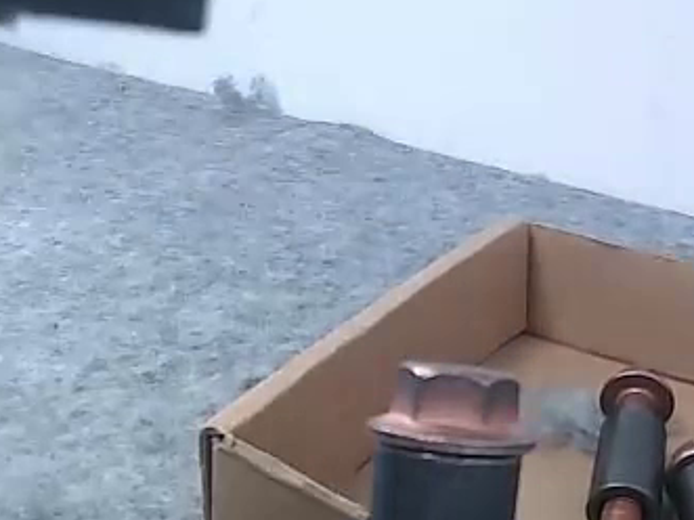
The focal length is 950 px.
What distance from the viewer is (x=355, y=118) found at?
0.52m

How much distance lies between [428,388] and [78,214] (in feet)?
1.06

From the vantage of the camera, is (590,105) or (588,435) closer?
(588,435)

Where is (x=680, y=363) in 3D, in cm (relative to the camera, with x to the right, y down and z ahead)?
(10.6, 3.2, 29.0)

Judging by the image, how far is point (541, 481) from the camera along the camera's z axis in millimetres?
250

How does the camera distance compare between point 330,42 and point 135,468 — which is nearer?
point 135,468

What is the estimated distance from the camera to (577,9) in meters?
0.43

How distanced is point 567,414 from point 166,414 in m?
0.12

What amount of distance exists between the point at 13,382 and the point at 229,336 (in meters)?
0.07

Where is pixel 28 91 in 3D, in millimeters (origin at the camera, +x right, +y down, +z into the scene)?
(-175, -92, 565)

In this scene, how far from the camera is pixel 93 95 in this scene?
0.56 metres

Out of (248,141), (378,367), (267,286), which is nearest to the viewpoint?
(378,367)

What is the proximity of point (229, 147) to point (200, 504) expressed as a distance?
270 mm

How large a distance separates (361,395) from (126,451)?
7.1 cm

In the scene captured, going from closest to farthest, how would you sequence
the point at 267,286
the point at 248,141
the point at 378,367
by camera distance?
the point at 378,367 < the point at 267,286 < the point at 248,141

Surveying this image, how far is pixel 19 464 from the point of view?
0.26 m

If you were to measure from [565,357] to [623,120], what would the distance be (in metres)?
0.17

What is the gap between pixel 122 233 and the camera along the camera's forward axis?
40.1 centimetres

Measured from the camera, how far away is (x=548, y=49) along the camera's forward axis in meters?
0.44

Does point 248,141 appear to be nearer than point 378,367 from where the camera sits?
No

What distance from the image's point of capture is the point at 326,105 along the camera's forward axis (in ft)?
1.71

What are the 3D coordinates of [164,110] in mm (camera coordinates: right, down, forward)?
(-97, -80, 540)

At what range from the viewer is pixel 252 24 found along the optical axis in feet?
1.74
